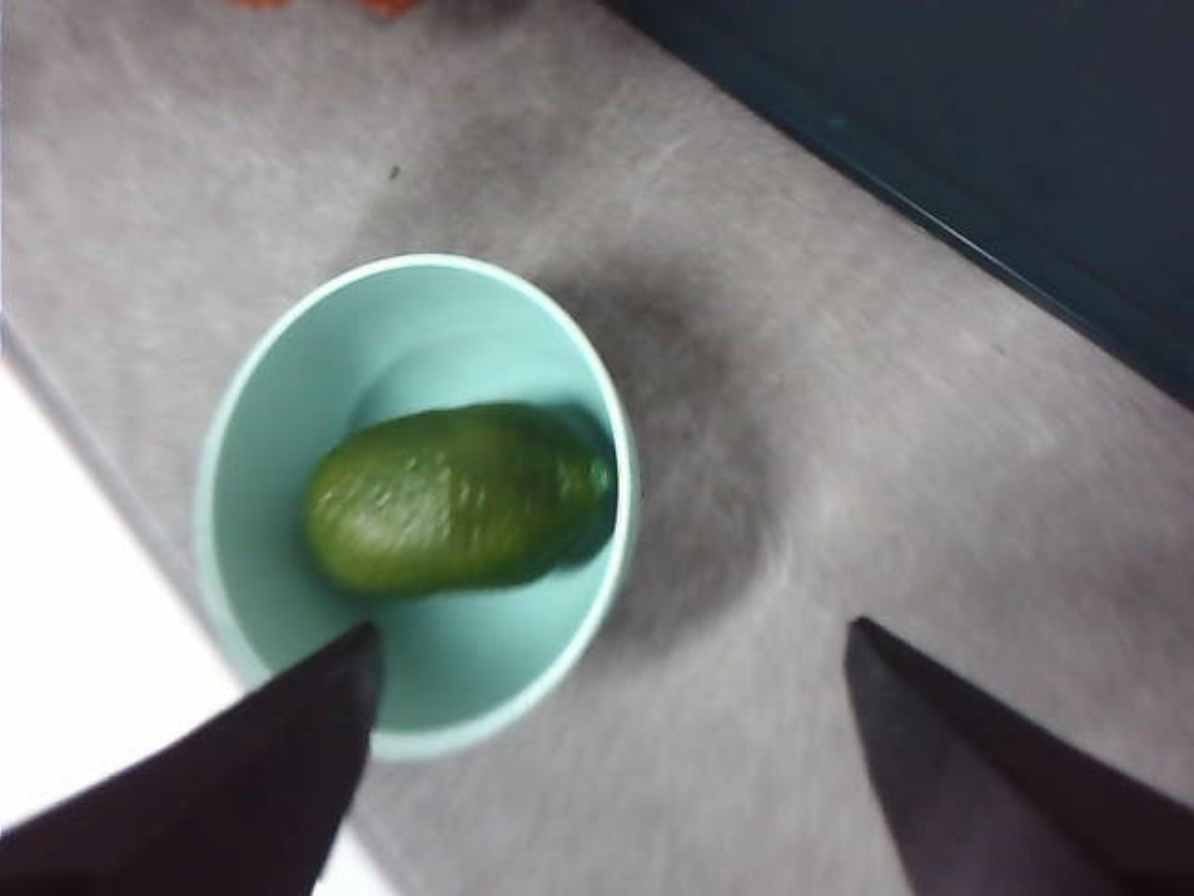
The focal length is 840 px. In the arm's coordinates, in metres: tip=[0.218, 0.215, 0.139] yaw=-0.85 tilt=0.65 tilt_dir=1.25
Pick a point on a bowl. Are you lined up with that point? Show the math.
Bowl: pixel (243, 618)
Spot straight below the gripper: (762, 627)
Offset right in the image ≈ -0.120 m
Offset up in the image ≈ 0.001 m
Image right, in the arm's axes = (cos(yaw), sin(yaw)) = (cos(-0.85), sin(-0.85)) = (0.660, -0.751)
Image up, in the arm's axes = (-sin(yaw), cos(yaw)) = (0.751, 0.660)
Move = offset right × image right + offset up × image up = -0.120 × (0.660, -0.751) + 0.001 × (0.751, 0.660) = (-0.078, 0.091) m
Target = tip + move = (0.218, 0.215) + (-0.078, 0.091) = (0.140, 0.306) m
Distance to move = √((-0.078)² + 0.091²) = 0.120 m
Lined up (within 0.02 m)? 0.120 ≥ 0.02, so no
